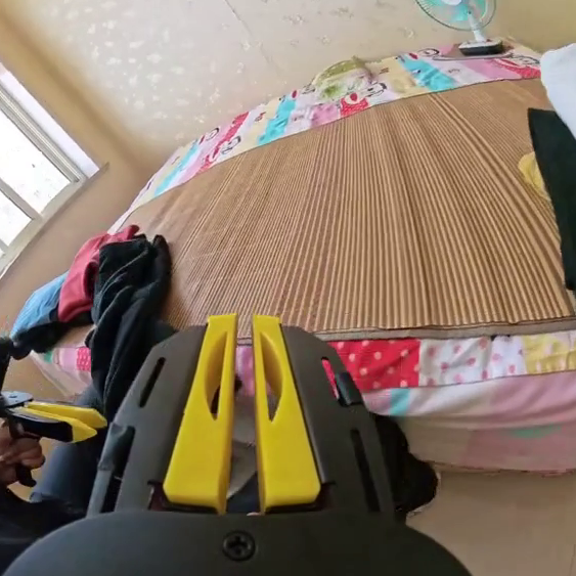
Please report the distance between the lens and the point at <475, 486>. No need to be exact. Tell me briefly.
61 cm.
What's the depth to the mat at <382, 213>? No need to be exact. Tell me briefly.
44 cm or so.
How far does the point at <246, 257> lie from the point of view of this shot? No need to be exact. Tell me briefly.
52 cm from the camera.
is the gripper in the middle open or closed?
nearly closed, just a small gap
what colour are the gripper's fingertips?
bright yellow
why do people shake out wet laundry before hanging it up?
it gets rid of some of the creases and helps it dry faster.
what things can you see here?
there's a bed with a woven mat on it, some piles of clothes, a small fan, a window and a couple of grippers.
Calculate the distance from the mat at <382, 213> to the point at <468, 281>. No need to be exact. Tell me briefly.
That's roughly 18 cm.
